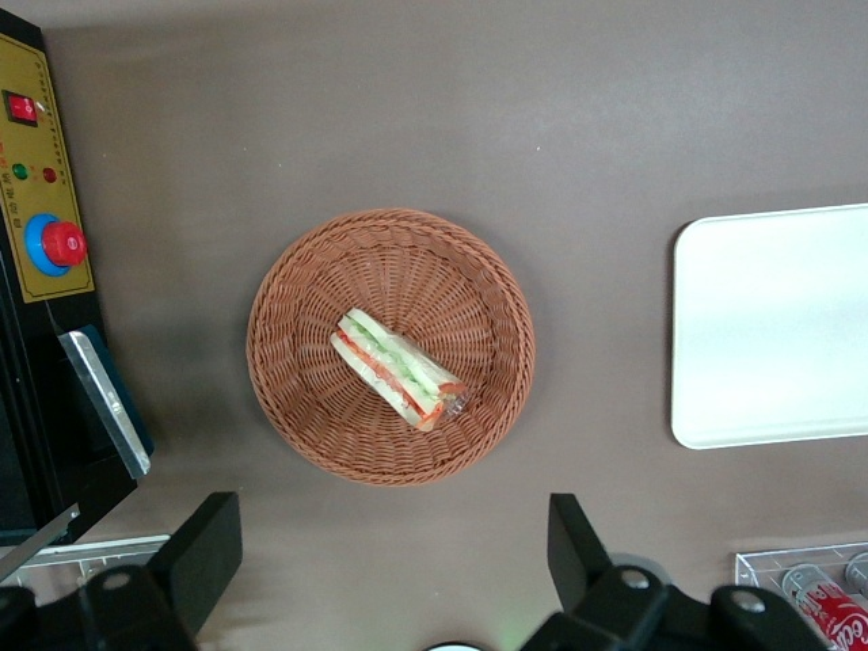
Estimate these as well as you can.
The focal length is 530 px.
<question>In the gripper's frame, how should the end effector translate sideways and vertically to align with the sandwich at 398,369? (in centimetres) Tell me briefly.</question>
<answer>Shift 2.4 centimetres to the left and 3.8 centimetres down.</answer>
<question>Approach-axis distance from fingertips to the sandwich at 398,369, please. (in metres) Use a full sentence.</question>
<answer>Ignoring sideways offset, the sandwich at 398,369 is ahead of the fingertips along the gripper's axis by 0.334 metres.</answer>
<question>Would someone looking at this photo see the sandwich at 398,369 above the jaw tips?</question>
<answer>Yes.</answer>
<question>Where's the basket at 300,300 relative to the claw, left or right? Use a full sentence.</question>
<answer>The side of the gripper that the basket at 300,300 is on is the left.</answer>
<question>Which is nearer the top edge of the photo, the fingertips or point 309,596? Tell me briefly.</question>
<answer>The fingertips are nearer the top of the photo than point 309,596.</answer>
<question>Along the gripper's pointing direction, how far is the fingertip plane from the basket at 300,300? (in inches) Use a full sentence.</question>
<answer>Moving straight along its axis, the tool tip reaches the level of the basket at 300,300 after 16.3 inches.</answer>
